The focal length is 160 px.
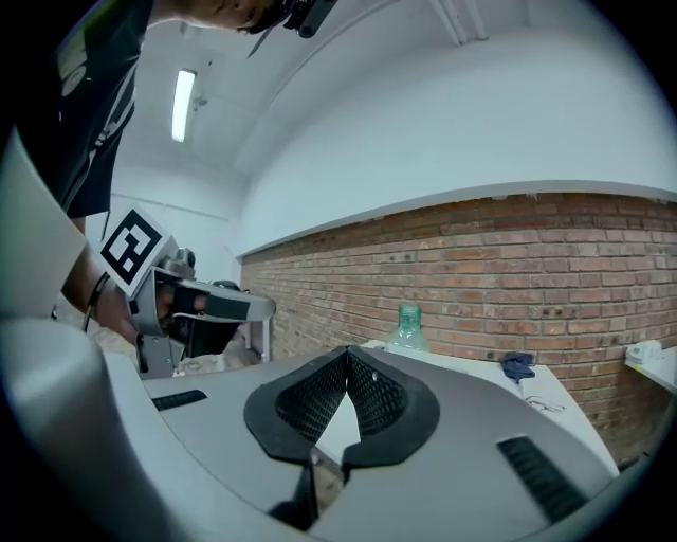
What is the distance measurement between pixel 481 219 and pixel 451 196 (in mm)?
165

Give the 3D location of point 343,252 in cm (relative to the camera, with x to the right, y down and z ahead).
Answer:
(-2.0, -10.6, 100.6)

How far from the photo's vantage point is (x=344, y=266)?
0.989 metres

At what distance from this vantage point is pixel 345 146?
3.008 feet

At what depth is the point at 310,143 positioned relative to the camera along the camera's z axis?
1250 millimetres

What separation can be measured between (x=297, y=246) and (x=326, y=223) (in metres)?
0.527

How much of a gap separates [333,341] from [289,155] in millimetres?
1937

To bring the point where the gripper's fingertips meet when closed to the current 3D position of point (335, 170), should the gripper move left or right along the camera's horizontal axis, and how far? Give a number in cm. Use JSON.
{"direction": "left", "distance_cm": 6.3}

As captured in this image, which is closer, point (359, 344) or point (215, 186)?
point (359, 344)

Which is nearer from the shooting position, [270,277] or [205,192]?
[270,277]

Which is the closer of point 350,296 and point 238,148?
point 350,296

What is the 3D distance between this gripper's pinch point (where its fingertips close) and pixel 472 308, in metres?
0.659

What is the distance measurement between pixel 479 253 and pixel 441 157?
0.423m

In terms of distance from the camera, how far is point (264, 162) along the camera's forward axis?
7.272 feet

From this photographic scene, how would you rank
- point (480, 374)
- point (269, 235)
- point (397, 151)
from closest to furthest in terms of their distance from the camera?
point (480, 374) < point (397, 151) < point (269, 235)

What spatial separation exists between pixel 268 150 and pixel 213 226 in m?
1.667

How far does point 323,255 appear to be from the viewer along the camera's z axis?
113.2cm

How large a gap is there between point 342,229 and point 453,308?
0.781 meters

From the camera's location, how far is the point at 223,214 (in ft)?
8.309

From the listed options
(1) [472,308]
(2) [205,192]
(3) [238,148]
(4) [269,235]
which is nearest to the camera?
(1) [472,308]

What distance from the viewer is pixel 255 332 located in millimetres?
1821

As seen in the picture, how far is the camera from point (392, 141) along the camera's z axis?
0.684 metres

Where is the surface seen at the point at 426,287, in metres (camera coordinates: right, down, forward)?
(0.352, 0.080, 0.656)

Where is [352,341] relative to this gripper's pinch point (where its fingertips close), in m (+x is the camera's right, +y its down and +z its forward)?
(0.044, 0.366, 0.773)

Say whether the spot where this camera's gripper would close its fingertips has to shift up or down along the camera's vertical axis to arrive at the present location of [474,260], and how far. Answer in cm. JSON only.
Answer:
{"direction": "up", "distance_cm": 8.6}

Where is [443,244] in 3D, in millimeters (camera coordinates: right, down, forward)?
(421, -109, 627)

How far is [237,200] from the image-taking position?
270.0cm
